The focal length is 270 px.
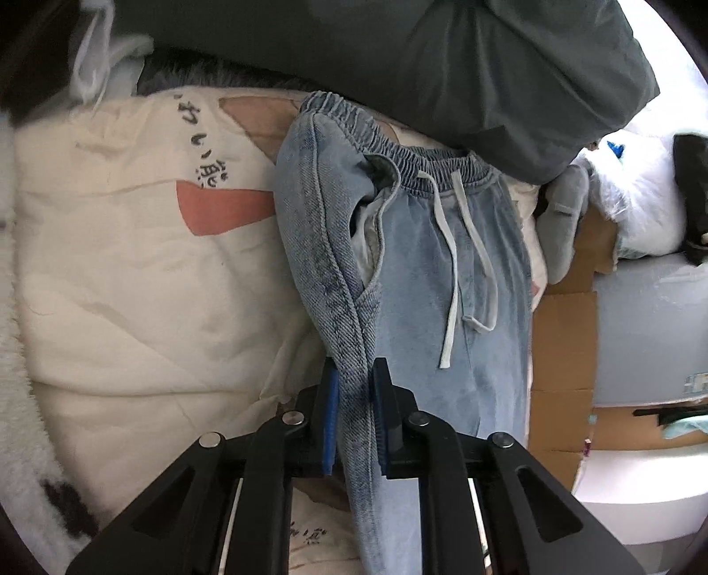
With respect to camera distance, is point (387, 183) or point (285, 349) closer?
point (285, 349)

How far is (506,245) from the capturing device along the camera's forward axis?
34.1 cm

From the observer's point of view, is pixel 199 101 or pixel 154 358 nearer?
pixel 154 358

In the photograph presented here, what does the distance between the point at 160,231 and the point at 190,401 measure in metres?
0.096

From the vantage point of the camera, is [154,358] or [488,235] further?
[488,235]

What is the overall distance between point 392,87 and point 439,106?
6.3 cm

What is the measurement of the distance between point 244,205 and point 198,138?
2.34 inches

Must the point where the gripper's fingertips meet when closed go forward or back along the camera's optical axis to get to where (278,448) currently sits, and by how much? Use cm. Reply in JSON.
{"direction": "back", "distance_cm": 6.8}

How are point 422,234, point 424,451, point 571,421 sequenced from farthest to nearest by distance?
1. point 571,421
2. point 422,234
3. point 424,451

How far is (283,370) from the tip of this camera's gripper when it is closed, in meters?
0.057

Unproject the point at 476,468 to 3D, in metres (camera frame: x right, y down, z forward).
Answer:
(0.035, 0.050, 0.061)

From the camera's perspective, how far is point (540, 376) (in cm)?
66.3

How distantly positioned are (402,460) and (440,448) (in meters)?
0.011

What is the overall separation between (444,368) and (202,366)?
0.212m

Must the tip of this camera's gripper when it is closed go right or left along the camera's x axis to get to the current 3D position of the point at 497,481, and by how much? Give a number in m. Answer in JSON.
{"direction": "right", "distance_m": 0.037}

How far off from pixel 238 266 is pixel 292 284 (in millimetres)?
36

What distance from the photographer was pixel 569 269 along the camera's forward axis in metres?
0.574

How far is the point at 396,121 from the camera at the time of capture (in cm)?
24.8

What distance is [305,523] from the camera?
0.525 feet

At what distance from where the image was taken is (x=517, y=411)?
450 millimetres

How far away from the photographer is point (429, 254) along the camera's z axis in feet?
0.819

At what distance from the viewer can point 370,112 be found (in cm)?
22.8

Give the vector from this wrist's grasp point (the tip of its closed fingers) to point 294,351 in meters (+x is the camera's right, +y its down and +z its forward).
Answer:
(-0.038, 0.001, 0.038)

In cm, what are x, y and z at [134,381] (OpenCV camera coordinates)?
(-11.3, 4.4, 10.1)

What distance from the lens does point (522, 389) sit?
0.466m

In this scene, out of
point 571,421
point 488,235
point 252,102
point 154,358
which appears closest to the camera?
point 154,358

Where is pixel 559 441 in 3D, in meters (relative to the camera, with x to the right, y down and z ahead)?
(0.627, 0.446, 0.561)
